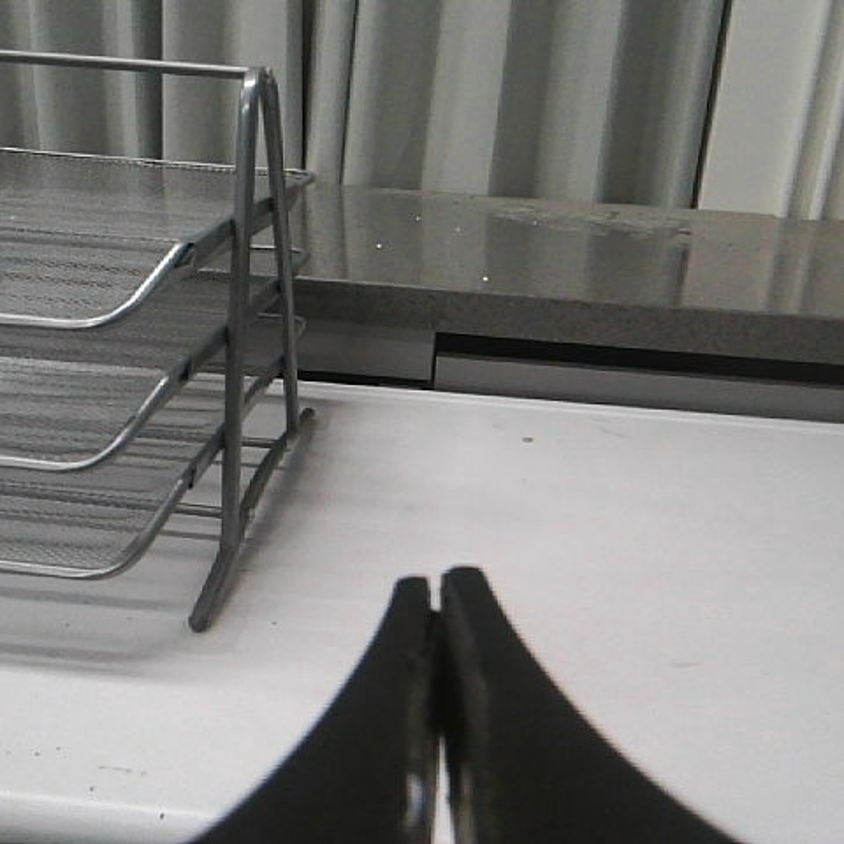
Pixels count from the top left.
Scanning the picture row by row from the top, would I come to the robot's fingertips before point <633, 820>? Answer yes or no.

yes

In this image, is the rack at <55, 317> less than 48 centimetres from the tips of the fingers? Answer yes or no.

yes

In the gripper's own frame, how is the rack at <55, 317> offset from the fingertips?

left by 16.3 centimetres, down by 2.5 centimetres and forward by 26.5 centimetres

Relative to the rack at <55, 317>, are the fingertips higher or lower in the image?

lower

